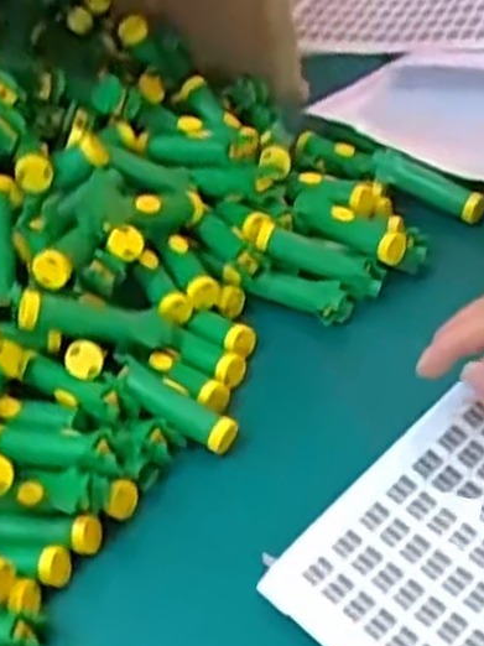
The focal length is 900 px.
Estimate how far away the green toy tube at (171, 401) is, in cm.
48.7
